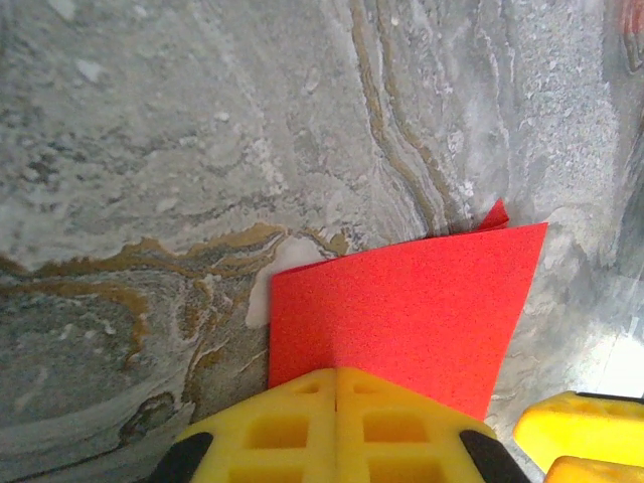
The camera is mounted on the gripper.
The z-distance from the camera to the spot at pixel <581, 165> is 15.2cm.
The spot at pixel <322, 181> appears at a camera distance of 7.5cm.
Of the spot at pixel <410, 211> and the spot at pixel <143, 118>, the one in front from the camera's view is the spot at pixel <143, 118>.
The range from the camera to the spot at pixel <609, 397> is 17.7cm.
The depth of the spot at pixel <255, 187> is 6.6cm.
By my estimate, the spot at pixel <293, 131> is 6.8cm from the camera.
